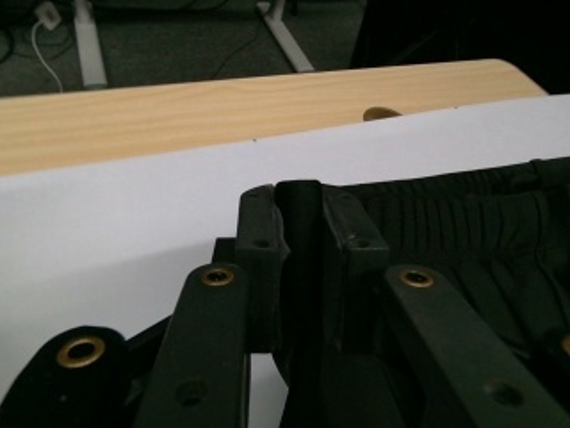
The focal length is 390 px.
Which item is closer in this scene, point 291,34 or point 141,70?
point 141,70

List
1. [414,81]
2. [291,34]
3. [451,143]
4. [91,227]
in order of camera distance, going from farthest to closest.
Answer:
[291,34] > [414,81] > [451,143] > [91,227]

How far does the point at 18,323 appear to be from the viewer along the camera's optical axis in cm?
17.8

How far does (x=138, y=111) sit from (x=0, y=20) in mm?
1414

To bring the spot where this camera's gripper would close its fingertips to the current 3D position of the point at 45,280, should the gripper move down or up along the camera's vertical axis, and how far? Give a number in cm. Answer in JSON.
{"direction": "down", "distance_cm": 2.7}

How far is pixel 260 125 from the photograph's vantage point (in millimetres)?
328

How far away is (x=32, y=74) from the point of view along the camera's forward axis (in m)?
1.163

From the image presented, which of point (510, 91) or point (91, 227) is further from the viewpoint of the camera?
point (510, 91)

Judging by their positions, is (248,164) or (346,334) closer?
(346,334)

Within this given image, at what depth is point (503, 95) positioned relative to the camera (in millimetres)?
449

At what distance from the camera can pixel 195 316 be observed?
0.205 feet

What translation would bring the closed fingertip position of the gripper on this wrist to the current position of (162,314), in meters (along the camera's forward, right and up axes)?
(0.082, -0.068, -0.044)

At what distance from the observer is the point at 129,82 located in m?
1.236

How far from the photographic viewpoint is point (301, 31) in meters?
1.664

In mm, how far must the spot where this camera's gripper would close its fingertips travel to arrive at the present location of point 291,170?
167

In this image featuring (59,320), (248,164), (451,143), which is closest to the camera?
(59,320)

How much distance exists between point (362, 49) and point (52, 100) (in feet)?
3.730

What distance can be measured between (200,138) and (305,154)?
0.085 m

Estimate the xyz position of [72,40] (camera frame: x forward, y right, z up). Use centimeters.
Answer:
(129.2, -73.2, 59.8)

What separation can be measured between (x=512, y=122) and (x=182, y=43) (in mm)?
1327

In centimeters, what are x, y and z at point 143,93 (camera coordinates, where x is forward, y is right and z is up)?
(32.0, -11.9, 10.1)

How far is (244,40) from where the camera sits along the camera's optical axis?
152.7 centimetres

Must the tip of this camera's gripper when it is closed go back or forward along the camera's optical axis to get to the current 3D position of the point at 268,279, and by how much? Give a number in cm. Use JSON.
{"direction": "back", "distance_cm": 3.3}

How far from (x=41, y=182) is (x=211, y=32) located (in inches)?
57.65

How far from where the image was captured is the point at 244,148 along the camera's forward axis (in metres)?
0.279

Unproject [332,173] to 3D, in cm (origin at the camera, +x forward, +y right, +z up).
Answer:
(28.2, 3.4, 2.9)

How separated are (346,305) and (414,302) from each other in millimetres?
20
